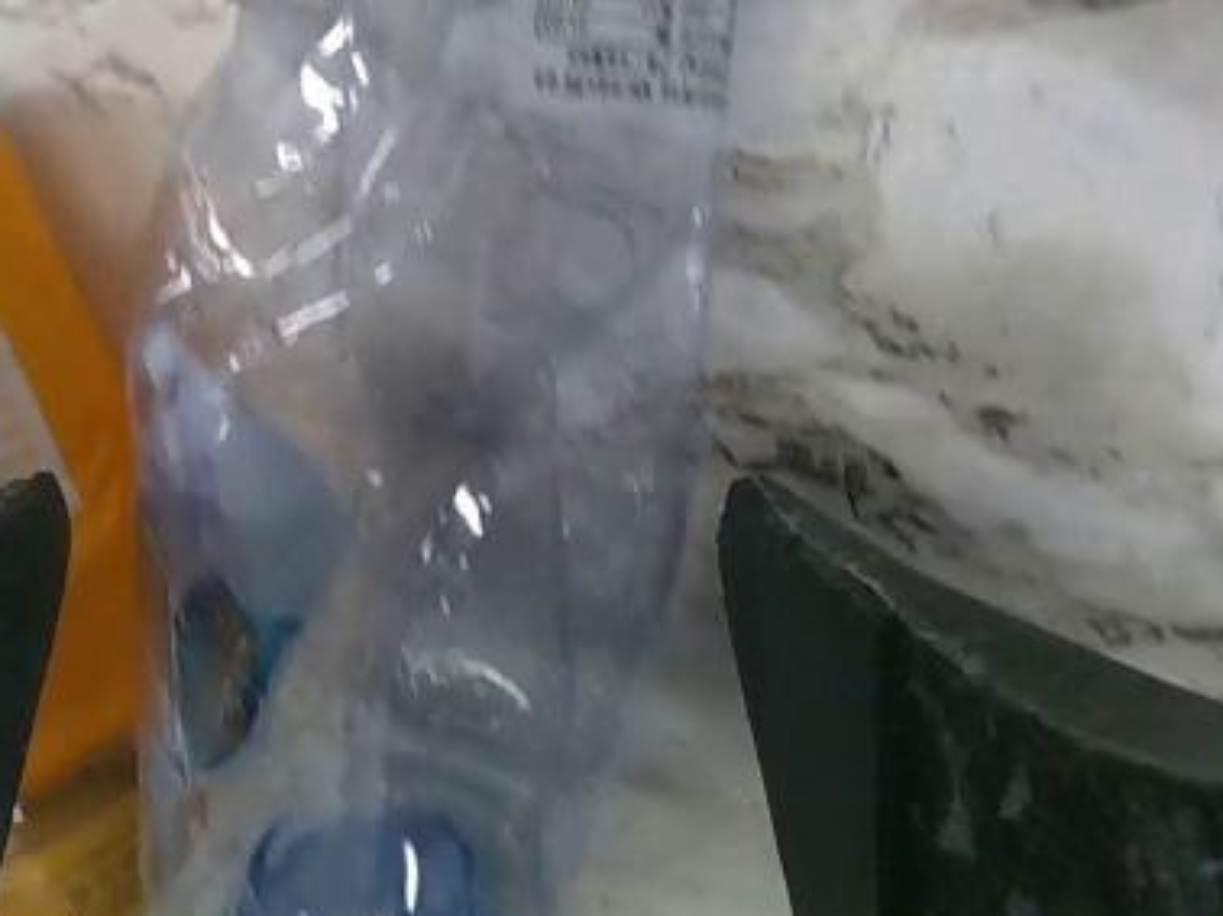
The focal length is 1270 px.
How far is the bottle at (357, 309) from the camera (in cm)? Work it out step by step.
Real size ≈ 6.1 cm
Endpoints: (160, 286), (697, 349)
Size in pixels = √((697 - 160)² + (349 - 286)²) = 541 px
Depth = focal length × real size / size in pixels = 1270 × 6.1 / 541 = 14.3 cm
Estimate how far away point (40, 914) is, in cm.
16.6
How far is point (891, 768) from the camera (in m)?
0.09
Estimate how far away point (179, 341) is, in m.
0.14
